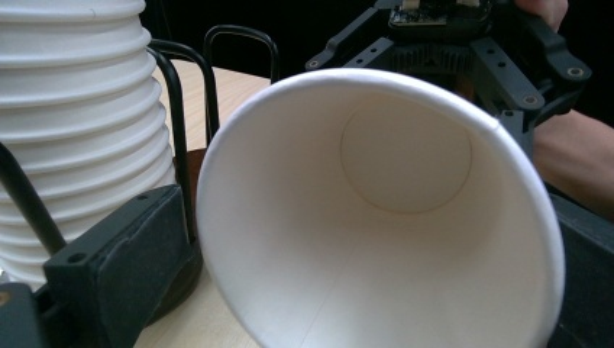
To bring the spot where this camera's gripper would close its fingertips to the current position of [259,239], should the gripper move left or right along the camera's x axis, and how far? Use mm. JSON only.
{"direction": "left", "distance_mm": 24}

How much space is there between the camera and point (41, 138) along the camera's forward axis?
0.11 meters

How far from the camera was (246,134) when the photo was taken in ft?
0.24

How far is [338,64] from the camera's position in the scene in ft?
0.56

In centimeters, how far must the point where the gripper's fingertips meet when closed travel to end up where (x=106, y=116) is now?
9.2

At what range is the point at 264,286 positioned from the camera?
9.7 centimetres

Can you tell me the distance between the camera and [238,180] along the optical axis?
0.275 feet

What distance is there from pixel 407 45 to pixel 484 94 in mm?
47

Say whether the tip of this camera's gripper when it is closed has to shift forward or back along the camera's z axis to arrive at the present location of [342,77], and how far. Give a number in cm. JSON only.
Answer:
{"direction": "back", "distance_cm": 5.6}

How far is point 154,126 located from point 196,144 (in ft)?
0.68

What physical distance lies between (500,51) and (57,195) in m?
0.19

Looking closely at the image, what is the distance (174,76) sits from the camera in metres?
0.16

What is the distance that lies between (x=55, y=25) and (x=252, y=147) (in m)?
0.08

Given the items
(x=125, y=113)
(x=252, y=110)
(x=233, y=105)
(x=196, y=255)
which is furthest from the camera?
(x=233, y=105)

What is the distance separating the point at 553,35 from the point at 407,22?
0.06 metres

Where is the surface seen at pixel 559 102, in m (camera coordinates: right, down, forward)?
(0.099, -0.028, 0.122)

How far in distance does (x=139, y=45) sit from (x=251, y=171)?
85 millimetres

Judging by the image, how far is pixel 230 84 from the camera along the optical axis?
52.9cm

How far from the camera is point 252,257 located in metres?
0.10

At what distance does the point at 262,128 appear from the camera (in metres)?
0.07

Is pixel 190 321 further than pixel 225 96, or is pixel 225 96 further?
pixel 225 96

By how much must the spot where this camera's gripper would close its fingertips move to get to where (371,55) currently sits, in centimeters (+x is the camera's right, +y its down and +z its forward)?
(2.3, -6.8, 4.6)

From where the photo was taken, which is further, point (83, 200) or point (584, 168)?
point (584, 168)

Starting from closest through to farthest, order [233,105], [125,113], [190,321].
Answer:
1. [125,113]
2. [190,321]
3. [233,105]

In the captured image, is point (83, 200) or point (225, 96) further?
point (225, 96)

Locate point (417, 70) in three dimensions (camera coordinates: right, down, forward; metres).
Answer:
(0.060, -0.056, 0.170)

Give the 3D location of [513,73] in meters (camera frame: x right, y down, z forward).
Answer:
(0.085, -0.042, 0.129)
